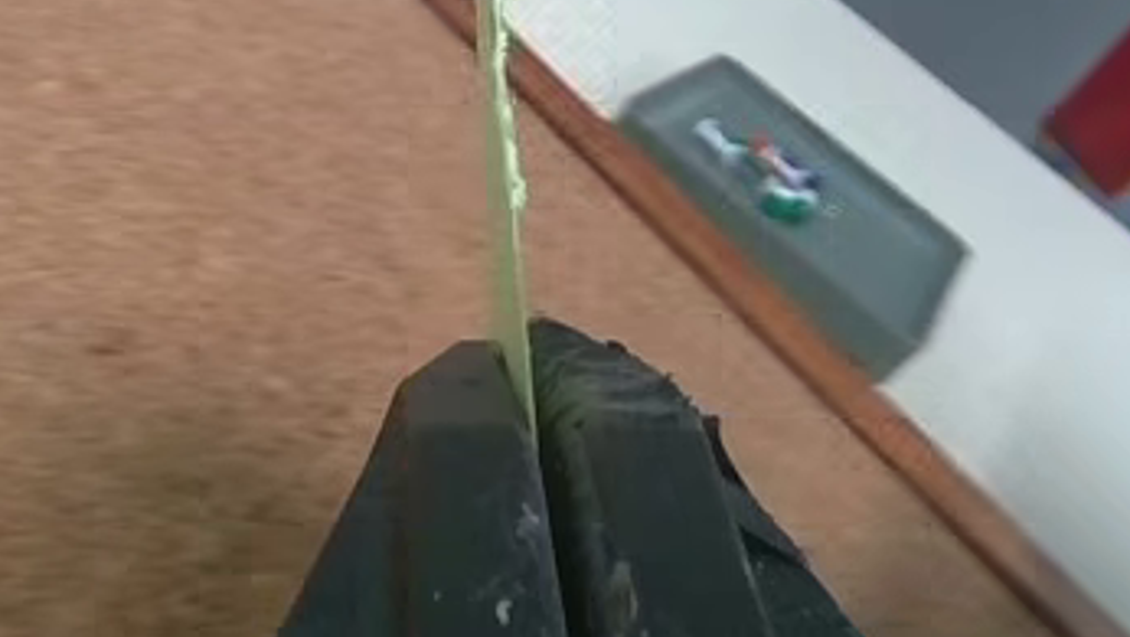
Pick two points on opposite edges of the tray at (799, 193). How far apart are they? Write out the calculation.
Physical size ≈ 9.9 cm
Edges: (678, 72), (930, 324)
Apparent size = √((930 − 678)² + (324 − 72)²) = 356 px
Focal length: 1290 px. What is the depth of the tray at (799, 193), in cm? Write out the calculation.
Distance = focal length × physical size / apparent size = 1290 × 9.9 / 356 = 35.9 cm
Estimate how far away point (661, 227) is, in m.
0.272
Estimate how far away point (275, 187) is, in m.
0.211
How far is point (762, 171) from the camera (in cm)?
35.7
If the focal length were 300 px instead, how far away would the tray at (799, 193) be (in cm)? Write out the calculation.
Distance = focal length × physical size / apparent size = 300 × 9.9 / 356 = 8.3 cm
